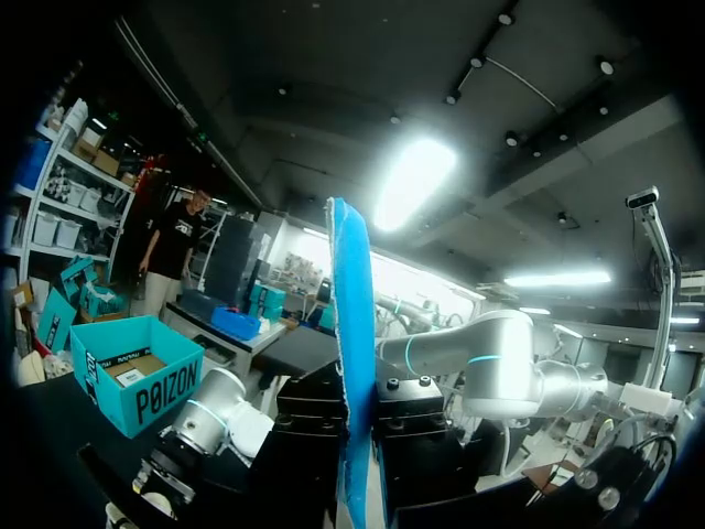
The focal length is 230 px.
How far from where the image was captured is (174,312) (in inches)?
41.05

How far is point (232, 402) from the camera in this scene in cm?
35.4

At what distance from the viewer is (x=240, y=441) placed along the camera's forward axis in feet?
0.974

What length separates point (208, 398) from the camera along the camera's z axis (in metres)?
0.325

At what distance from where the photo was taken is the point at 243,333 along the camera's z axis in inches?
44.54

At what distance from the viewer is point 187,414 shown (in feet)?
0.895

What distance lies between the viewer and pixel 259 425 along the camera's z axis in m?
0.341

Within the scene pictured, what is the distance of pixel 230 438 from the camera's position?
0.965 ft

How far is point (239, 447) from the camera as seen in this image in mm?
289
